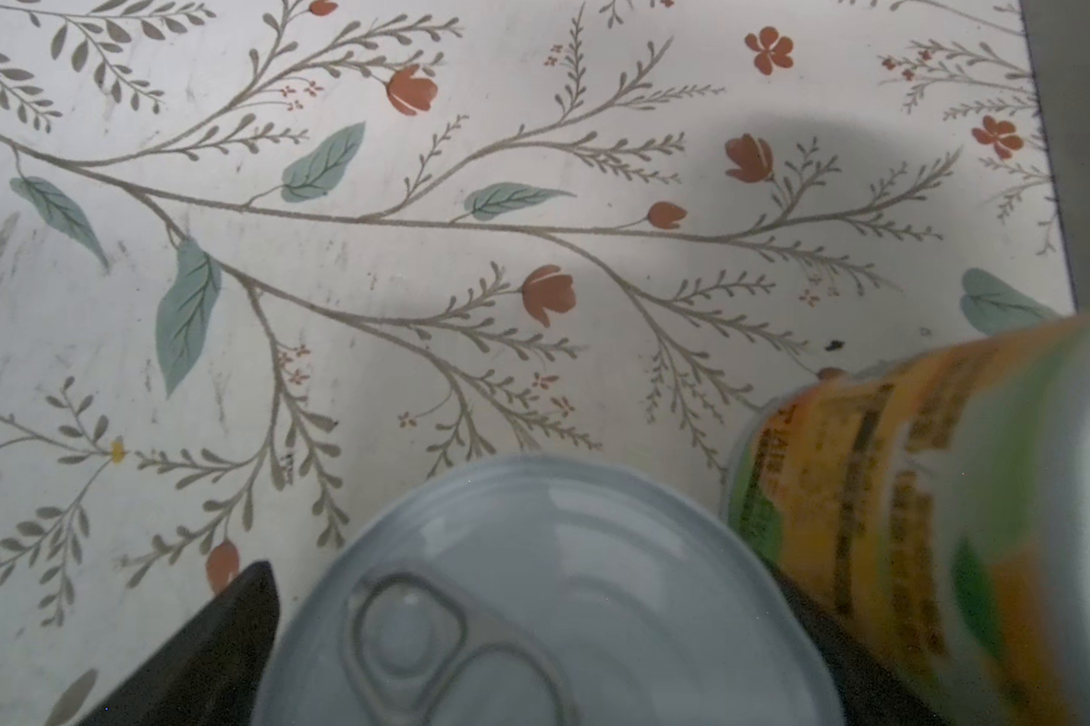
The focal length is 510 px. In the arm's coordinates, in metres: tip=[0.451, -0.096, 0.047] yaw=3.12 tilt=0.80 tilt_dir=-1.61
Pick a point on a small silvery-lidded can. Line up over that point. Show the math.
Small silvery-lidded can: pixel (549, 638)
Going straight down, the gripper lands at: (501, 593)
Error right in the image ~ 0.005 m
Error up in the image ~ 0.000 m
Image right, in the arm's axes = (cos(yaw), sin(yaw)) = (cos(3.12), sin(3.12)) = (-1.000, 0.022)
Image up, in the arm's axes = (-sin(yaw), cos(yaw)) = (-0.022, -1.000)
Move = error right * image right + error up * image up = 0.005 * (-1.000, 0.022) + 0.000 * (-0.022, -1.000) = (-0.005, 0.000) m
Goal = tip + move = (0.451, -0.096) + (-0.005, 0.000) = (0.446, -0.096) m
Length of the move = sqrt((-0.005)**2 + 0.000**2) = 0.005 m
Lined up before the move (within 0.02 m)? 0.005 < 0.02, so yes
